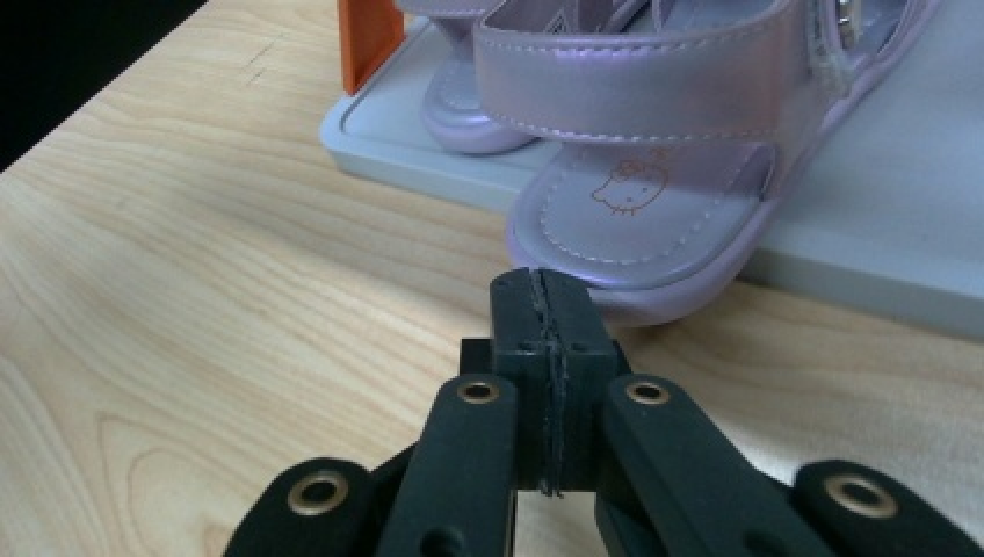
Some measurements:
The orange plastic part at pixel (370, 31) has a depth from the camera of 21.0 cm.
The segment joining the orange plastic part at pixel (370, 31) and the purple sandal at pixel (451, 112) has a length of 8.1 cm.
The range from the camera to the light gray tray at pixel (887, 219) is 11.0 cm.
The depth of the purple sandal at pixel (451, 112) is 16.0 cm.
